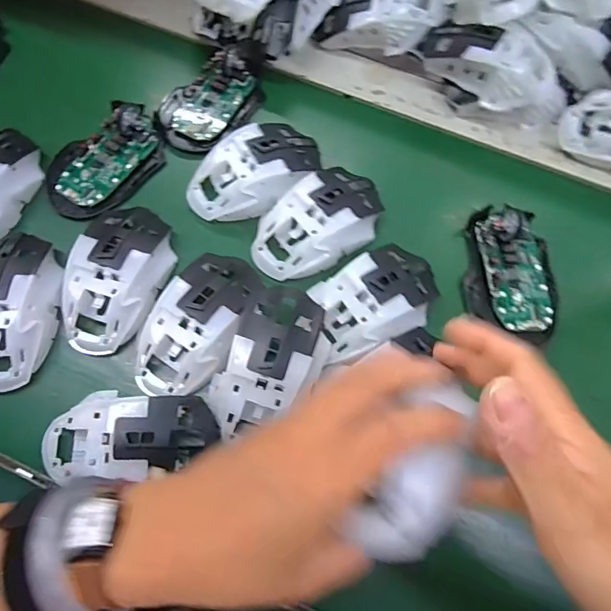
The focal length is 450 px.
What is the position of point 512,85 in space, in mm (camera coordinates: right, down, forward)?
(165, -179, 385)

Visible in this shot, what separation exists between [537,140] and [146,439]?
0.41 m

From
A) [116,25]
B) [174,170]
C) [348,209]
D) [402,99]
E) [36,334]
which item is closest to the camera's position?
[36,334]

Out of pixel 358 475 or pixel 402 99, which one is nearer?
pixel 358 475

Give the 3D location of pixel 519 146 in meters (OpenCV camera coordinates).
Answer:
(0.191, -0.144, 0.429)

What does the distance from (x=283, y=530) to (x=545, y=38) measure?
1.410ft

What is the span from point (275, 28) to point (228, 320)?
0.26 metres

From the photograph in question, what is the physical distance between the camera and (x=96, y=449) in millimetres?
269

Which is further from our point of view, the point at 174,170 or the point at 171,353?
the point at 174,170

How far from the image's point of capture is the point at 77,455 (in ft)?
0.90

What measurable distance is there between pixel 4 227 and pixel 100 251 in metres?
0.10

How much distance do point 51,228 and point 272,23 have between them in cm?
25.6

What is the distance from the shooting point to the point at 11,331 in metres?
0.29

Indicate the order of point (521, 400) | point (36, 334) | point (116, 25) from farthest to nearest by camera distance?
point (116, 25) > point (36, 334) > point (521, 400)

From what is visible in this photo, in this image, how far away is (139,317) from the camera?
1.026ft

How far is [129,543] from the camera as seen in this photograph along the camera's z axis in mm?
180

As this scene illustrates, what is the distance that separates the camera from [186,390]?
30.5 centimetres

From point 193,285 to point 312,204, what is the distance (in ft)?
0.35

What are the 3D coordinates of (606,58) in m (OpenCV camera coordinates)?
(0.243, -0.203, 0.395)

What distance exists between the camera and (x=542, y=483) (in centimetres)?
17.3

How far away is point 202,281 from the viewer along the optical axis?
31.3 cm

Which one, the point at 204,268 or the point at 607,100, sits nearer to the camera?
the point at 204,268

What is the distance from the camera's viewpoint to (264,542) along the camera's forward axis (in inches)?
7.09
